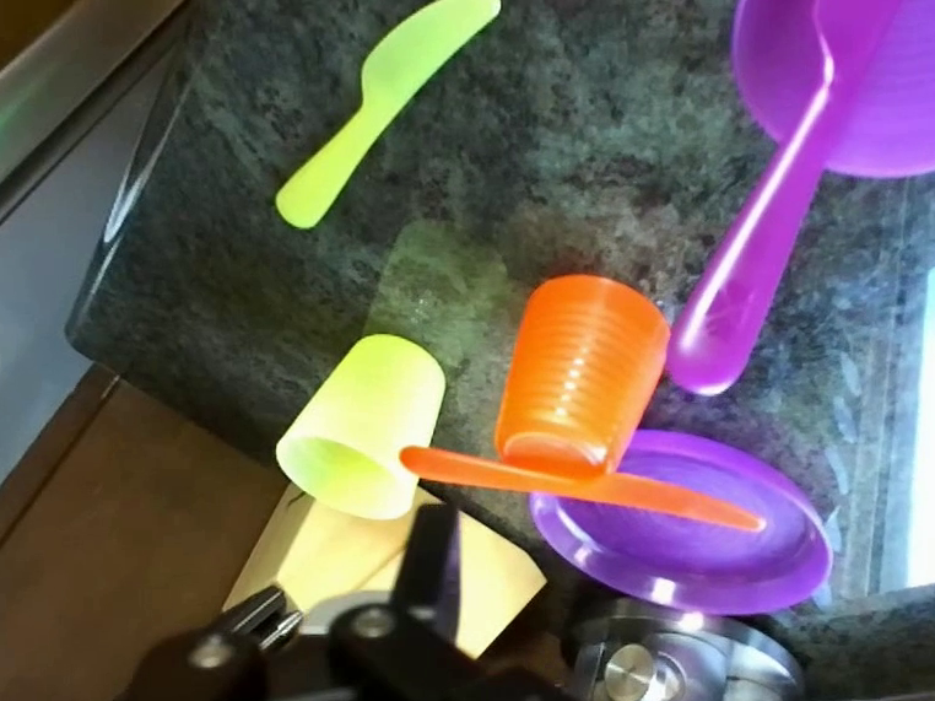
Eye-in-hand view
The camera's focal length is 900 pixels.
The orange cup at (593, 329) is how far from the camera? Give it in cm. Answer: 41.3 cm.
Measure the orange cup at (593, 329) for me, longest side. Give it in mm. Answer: 95 mm.
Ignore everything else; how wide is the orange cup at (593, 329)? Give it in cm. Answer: 6.7 cm.
